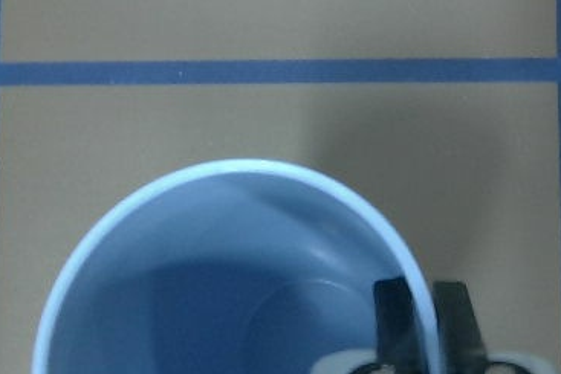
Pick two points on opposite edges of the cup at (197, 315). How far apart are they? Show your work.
Real size ≈ 8.2 cm
Edge pixels: (39, 330), (430, 294)
Apparent size = sqrt((430 - 39)^2 + (330 - 294)^2) = 393 px
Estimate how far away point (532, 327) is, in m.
0.28
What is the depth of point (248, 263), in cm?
21.1
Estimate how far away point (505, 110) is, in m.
0.29
